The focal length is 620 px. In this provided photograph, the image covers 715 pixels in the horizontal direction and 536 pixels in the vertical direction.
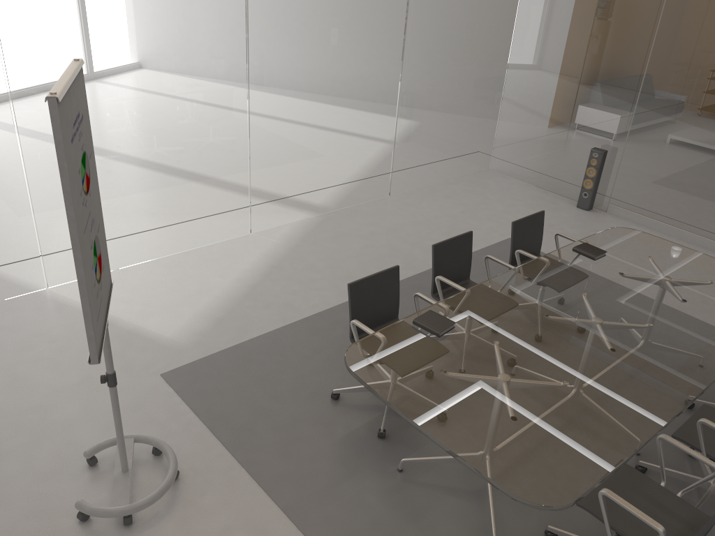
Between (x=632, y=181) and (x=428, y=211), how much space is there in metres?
2.28

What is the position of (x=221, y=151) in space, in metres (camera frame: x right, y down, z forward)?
(-1.19, -1.03, 5.44)

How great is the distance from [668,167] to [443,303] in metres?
4.14

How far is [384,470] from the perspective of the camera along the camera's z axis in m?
3.44

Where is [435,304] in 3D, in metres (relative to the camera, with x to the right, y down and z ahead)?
(0.46, 0.22, 3.66)

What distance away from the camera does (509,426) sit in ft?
9.09

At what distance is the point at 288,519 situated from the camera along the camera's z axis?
3.12m

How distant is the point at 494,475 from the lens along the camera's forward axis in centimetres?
251

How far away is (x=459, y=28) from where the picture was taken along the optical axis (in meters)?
6.83

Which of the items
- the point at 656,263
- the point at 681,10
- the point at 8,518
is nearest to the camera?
the point at 8,518

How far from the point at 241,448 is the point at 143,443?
0.54 m

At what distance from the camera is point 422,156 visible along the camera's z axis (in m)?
7.28

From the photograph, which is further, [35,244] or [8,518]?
[35,244]

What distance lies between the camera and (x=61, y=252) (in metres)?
4.85

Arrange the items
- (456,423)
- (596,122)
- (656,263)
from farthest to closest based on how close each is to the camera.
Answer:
(596,122) → (656,263) → (456,423)

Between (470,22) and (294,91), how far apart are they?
2.47 metres

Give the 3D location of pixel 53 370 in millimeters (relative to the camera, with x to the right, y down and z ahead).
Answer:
(-1974, 664, 4020)

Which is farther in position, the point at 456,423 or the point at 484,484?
the point at 484,484

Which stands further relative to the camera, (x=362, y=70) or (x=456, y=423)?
(x=362, y=70)

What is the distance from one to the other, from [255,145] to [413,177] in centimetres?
230

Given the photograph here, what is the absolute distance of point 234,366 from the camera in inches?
164

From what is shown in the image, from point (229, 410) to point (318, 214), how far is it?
311 cm

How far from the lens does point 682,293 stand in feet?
13.1
